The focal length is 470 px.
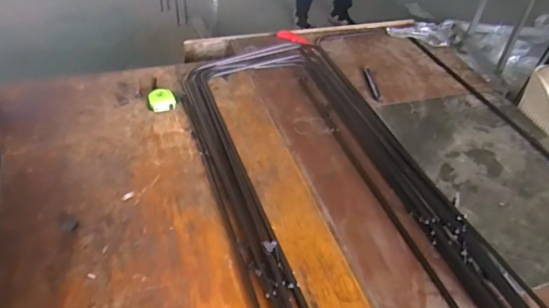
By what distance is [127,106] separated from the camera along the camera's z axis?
45.01 inches

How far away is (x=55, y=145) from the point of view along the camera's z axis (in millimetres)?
1030

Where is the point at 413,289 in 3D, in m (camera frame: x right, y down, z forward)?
(0.246, 0.239, 0.833)

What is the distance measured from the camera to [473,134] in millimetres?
1203

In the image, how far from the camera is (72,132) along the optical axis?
1057mm

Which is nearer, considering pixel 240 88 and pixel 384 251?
pixel 384 251

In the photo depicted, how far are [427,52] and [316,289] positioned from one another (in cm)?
96.7

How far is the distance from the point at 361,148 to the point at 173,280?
0.525 meters

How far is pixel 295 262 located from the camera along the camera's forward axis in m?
0.860

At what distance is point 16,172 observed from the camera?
3.162 ft

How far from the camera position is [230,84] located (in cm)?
124.6

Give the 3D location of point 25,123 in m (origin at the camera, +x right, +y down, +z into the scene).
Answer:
(-0.571, -0.071, 1.081)

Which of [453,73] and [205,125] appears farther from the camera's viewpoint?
[453,73]

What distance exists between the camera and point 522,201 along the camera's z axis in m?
1.036

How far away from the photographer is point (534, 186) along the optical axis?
1.058 meters

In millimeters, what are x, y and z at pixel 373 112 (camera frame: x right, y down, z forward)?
(251, -104, 1195)

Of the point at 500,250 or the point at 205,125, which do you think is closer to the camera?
the point at 500,250

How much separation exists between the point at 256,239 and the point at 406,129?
0.528 meters

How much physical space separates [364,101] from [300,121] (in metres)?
0.180

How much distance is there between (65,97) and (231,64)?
41.6 centimetres

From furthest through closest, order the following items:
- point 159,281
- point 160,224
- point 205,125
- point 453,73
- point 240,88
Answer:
point 453,73, point 240,88, point 205,125, point 160,224, point 159,281

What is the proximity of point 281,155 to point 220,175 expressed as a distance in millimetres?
149

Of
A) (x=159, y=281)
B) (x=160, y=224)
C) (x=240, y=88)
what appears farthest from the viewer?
(x=240, y=88)
